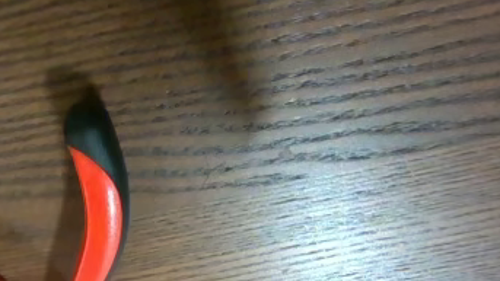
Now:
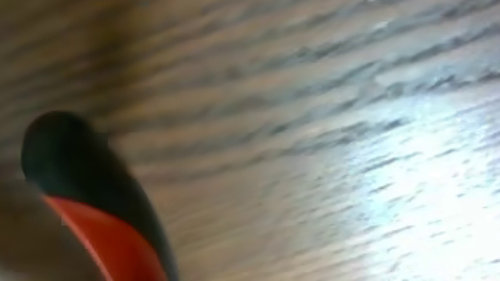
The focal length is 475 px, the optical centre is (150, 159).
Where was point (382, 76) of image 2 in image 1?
[294, 147]
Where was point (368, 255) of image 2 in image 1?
[269, 261]
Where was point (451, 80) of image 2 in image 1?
[332, 156]
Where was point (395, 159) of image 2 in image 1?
[294, 199]
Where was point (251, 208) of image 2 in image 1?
[200, 218]
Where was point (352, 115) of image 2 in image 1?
[272, 168]
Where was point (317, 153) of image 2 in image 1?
[248, 188]
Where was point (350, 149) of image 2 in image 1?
[268, 189]
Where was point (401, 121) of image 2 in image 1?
[300, 176]
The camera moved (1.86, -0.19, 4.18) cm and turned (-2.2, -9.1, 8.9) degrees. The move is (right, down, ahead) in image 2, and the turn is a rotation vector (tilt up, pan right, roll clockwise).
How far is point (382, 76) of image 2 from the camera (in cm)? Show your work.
In image 1: (294, 147)
Lens distortion: small
Corrected for the turn = (294, 147) rotated by (2.2, 9.1, -8.9) degrees = (376, 98)
Disparity in y = 98 - 76 = 22 px
Pixels from centre = 98 - 159 = -61 px
Depth = (focal length · move down - pixels from centre · move ahead) / disparity = (475 · (-0.19) - (-61) · 4.18) / 22 = (-90.25 - (-254.98)) / 22 = 164.73 / 22 = 7.5 cm
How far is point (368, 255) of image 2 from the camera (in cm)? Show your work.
In image 1: (269, 261)
Lens distortion: small
Corrected for the turn = (269, 261) rotated by (2.2, 9.1, -8.9) degrees = (366, 221)
Disparity in y = 221 - 255 = -34 px
Pixels from centre = 221 - 159 = 62 px
Depth = (focal length · move down - pixels from centre · move ahead) / disparity = (475 · (-0.19) - 62 · 4.18) / (-34) = (-90.25 - 259.16) / (-34) = -349.41 / (-34) = 10.3 cm
